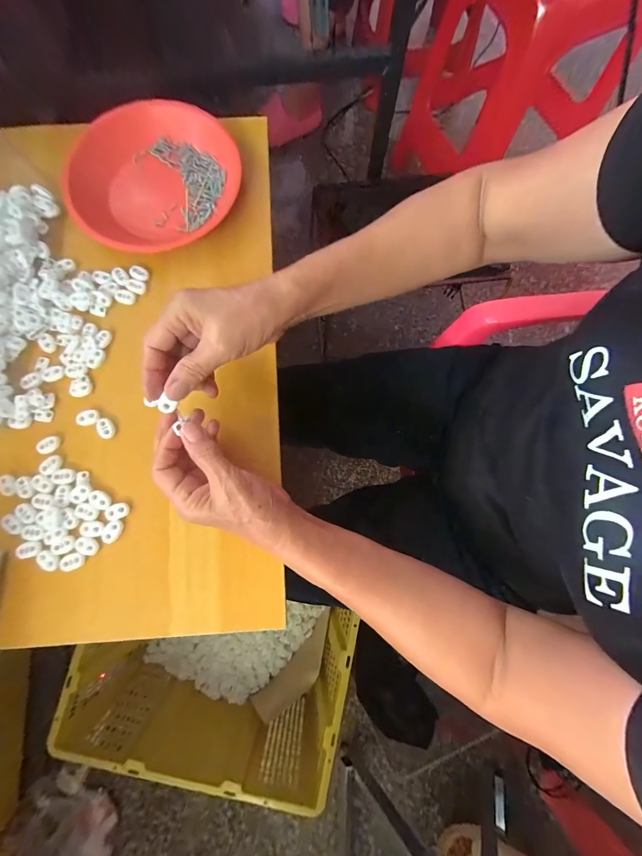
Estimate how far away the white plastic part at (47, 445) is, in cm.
32.7
